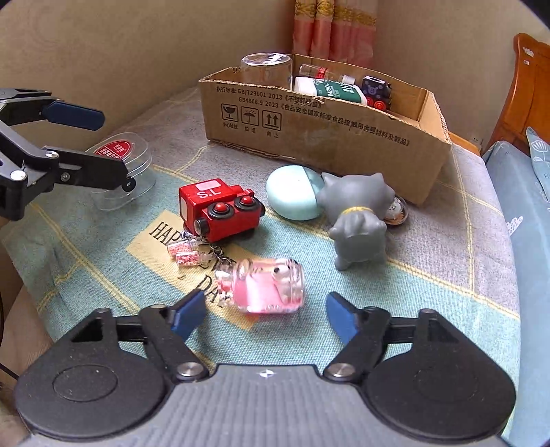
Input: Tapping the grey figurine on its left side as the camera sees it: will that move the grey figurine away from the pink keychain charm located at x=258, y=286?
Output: Yes
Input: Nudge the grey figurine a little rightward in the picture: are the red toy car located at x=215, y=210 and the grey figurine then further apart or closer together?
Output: Further apart
